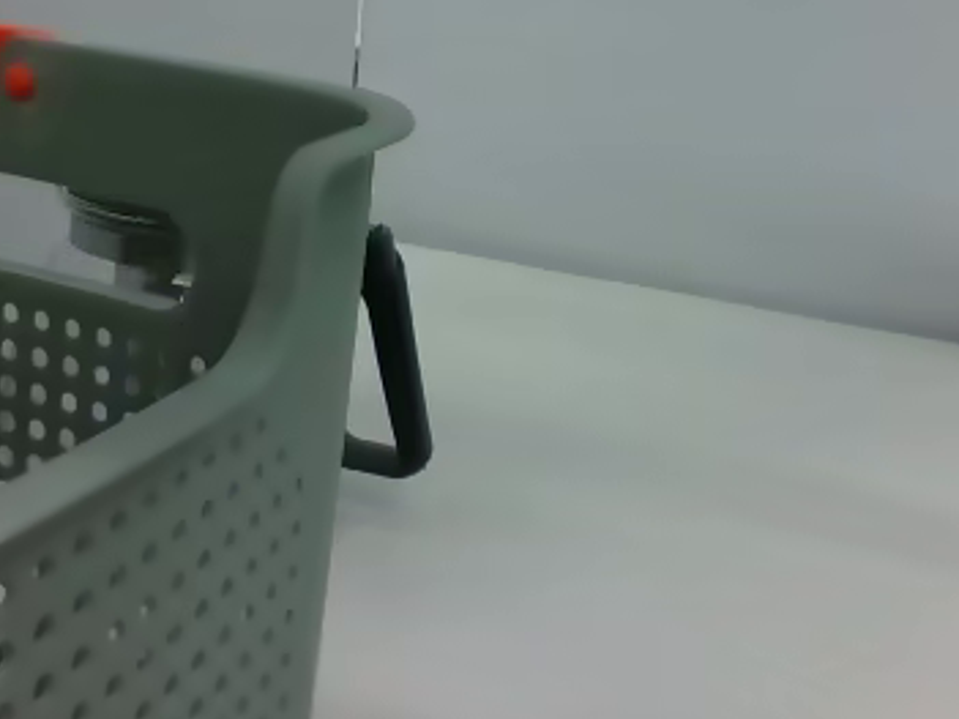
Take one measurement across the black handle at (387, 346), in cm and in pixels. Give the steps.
True size ~ 9.3 cm
Opposite edges: (387, 231), (387, 477)
Size in pixels = 477 - 231 = 246 px
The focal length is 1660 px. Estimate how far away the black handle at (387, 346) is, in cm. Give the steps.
Distance = focal length * true size / size in pixels = 1660 * 9.3 / 246 = 62.8 cm
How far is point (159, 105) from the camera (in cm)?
40.7
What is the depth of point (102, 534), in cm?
27.2
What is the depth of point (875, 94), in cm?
87.6
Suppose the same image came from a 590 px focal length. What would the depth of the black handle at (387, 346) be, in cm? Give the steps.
Distance = focal length * true size / size in pixels = 590 * 9.3 / 246 = 22.3 cm
